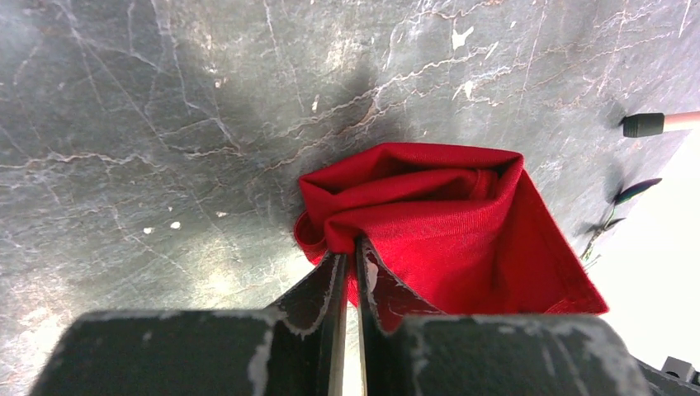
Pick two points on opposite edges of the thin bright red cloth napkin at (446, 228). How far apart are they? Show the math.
True size ≈ 9.3 cm
Opposite edges: (296, 224), (560, 232)
Size in pixels = √((560 − 296)² + (232 − 224)²) = 264 px
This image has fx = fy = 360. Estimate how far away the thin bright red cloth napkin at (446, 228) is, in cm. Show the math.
Depth = focal length × true size / size in pixels = 360 × 9.3 / 264 = 12.7 cm
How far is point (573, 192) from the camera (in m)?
0.334
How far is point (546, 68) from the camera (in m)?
0.181
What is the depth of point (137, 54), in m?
0.077
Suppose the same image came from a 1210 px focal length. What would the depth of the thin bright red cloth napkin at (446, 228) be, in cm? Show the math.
Depth = focal length × true size / size in pixels = 1210 × 9.3 / 264 = 42.6 cm
